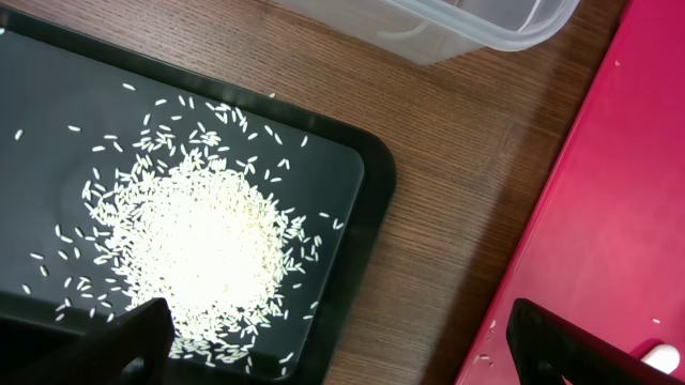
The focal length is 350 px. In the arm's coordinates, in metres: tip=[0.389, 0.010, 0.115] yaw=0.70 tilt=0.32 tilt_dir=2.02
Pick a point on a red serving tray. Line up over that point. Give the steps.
Red serving tray: at (597, 265)
Going straight down, the gripper lands at: (325, 218)
Error right in the picture ~ 0.192 m
Error up in the picture ~ -0.036 m
Picture right, in the arm's axes = (cos(yaw), sin(yaw)) = (cos(0.70), sin(0.70)) = (0.765, 0.644)
Picture up, in the arm's axes = (-sin(yaw), cos(yaw)) = (-0.644, 0.765)
Move = error right * picture right + error up * picture up = 0.192 * (0.765, 0.644) + (-0.036) * (-0.644, 0.765) = (0.170, 0.096) m
Target = tip + move = (0.389, 0.010) + (0.170, 0.096) = (0.559, 0.106) m
Length of the move = sqrt(0.170**2 + 0.096**2) = 0.195 m
Lined up before moving (within 0.02 m)? 0.195 >= 0.02, so no
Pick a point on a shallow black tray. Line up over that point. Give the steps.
Shallow black tray: at (371, 174)
Going straight down, the gripper lands at: (325, 218)
Error right in the picture ~ 0.029 m
Error up in the picture ~ 0.028 m
Picture right, in the arm's axes = (cos(yaw), sin(yaw)) = (cos(0.70), sin(0.70)) = (0.765, 0.644)
Picture up, in the arm's axes = (-sin(yaw), cos(yaw)) = (-0.644, 0.765)
Move = error right * picture right + error up * picture up = 0.029 * (0.765, 0.644) + 0.028 * (-0.644, 0.765) = (0.004, 0.040) m
Target = tip + move = (0.389, 0.010) + (0.004, 0.040) = (0.393, 0.050) m
Length of the move = sqrt(0.004**2 + 0.040**2) = 0.040 m
Lined up before moving (within 0.02 m)? 0.040 >= 0.02, so no
